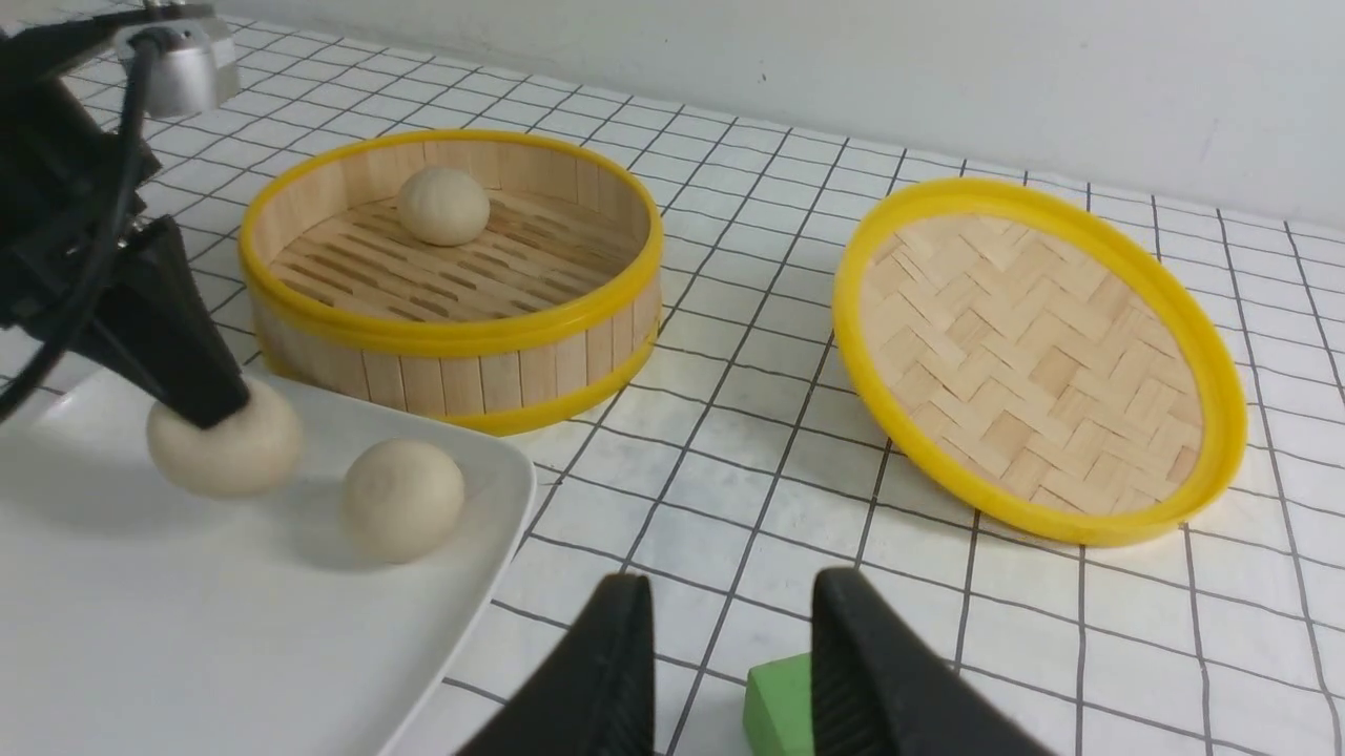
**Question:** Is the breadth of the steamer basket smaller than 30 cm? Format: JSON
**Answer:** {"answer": true}

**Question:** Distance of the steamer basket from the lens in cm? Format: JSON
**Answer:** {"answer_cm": 44.0}

